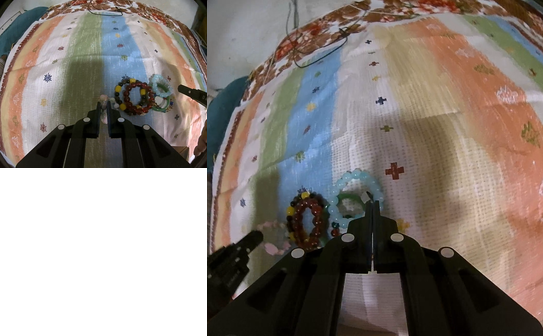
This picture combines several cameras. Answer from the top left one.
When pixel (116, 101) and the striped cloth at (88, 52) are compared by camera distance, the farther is the striped cloth at (88, 52).
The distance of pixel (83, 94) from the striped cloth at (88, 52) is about 12 cm.
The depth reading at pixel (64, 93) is 16 cm.
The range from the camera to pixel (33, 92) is 15 cm.
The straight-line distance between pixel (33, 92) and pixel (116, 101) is 20 cm.
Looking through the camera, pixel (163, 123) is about 14 cm away.
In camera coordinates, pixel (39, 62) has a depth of 19 cm.
